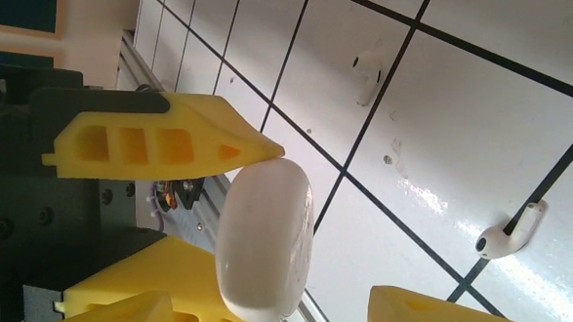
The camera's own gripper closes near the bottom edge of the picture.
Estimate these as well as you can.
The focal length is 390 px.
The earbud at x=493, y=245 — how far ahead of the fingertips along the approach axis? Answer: ~6.9cm
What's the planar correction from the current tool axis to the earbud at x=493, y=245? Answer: Right: 10.1cm, down: 3.5cm
